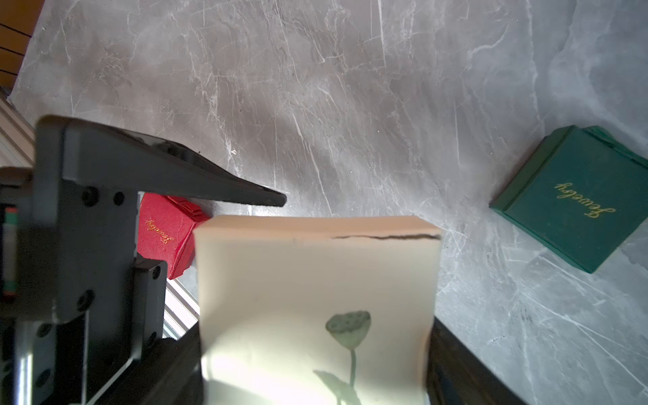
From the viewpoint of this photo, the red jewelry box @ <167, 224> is 28.5 cm away.
